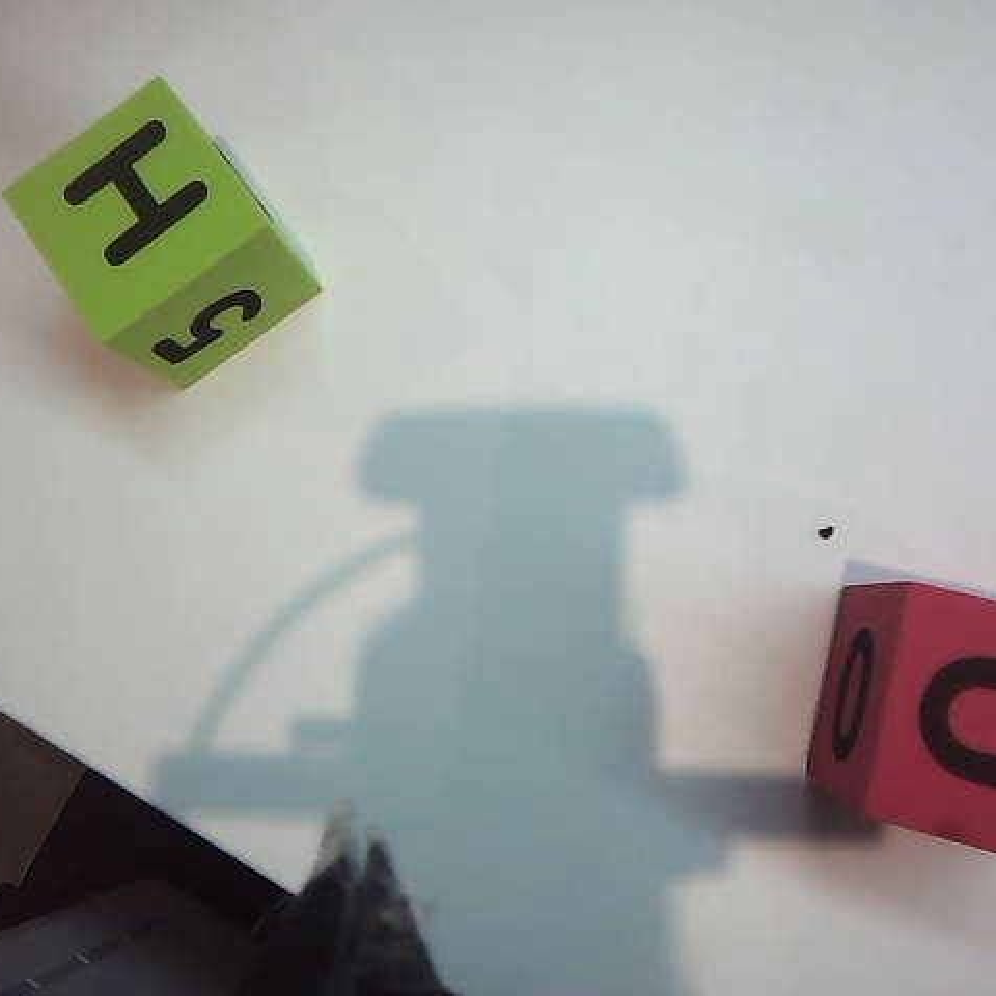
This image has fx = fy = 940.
1. If I'm the end effector, what's the offset to the lime green block near 154,229 from my fingertips? Tell me briefly.
6.6 cm to the left, 1.6 cm up and 17.0 cm forward to get there.
2. Work out how far the red block near 963,727 is from the camera's viewpoint. Tell me briefly.
Around 19.5 cm.
3. For alignment with the red block near 963,727, is a left correction of the hand required?
Nope.
